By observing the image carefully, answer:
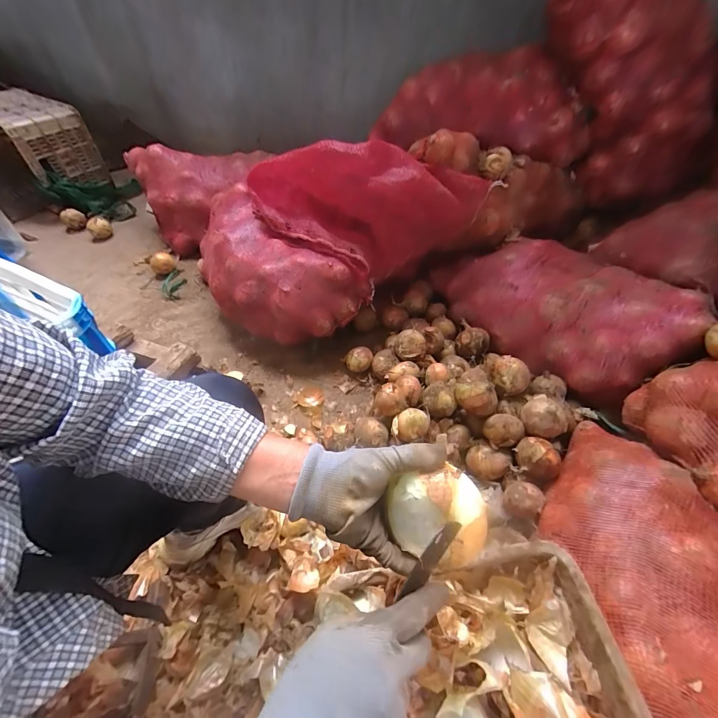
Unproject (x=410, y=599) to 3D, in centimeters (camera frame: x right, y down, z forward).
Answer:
(3.9, 18.6, 26.1)

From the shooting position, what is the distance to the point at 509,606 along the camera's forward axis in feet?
1.56

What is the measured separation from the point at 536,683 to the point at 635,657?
0.719ft

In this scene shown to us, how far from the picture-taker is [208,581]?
67.1cm

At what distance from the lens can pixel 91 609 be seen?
12.56 inches

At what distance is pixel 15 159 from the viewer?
4.632 ft

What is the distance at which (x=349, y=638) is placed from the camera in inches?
9.30

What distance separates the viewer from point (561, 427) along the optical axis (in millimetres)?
762

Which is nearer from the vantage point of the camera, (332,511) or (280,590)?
(332,511)

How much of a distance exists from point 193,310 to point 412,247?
2.632ft

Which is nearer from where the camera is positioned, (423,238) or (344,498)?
(344,498)

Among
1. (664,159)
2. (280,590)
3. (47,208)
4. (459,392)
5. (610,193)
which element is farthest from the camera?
(47,208)

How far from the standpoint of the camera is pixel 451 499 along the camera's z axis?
0.30 meters

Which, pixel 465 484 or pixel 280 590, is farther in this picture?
pixel 280 590

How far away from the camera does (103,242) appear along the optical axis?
1513 mm

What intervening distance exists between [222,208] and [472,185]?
0.81 metres

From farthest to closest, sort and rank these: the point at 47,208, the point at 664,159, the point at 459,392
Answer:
the point at 47,208 > the point at 664,159 > the point at 459,392

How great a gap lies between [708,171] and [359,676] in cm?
153.8

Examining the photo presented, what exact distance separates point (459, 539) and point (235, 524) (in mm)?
582

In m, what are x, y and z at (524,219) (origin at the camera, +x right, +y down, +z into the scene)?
(0.580, -0.488, 1.183)

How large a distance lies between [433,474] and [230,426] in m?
0.20

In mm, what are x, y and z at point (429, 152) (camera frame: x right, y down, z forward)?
(204, -599, 977)

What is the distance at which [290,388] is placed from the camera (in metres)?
1.01
